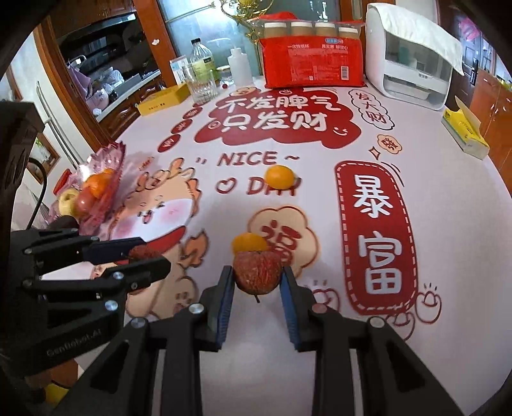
1. Please compute the straight-line distance between the brownish fruit seen at (x=256, y=269) and the orange seen at (x=280, y=176).
(A) 0.067 metres
(B) 0.313 metres
(C) 0.031 metres
(D) 0.145 metres
(D) 0.145 metres
2. What would you say the width of the brownish fruit seen at (x=256, y=269) is?
(A) 0.065 metres
(B) 0.042 metres
(C) 0.102 metres
(D) 0.027 metres
(D) 0.027 metres
3. Could you tell me the width of the orange seen at (x=280, y=176)?
(A) 0.036 metres
(B) 0.060 metres
(A) 0.036 metres
4. What's the z-distance of the brownish fruit seen at (x=256, y=269) from the camera?
(A) 0.257 metres
(B) 0.169 metres
(C) 0.111 metres
(D) 0.393 metres
(C) 0.111 metres
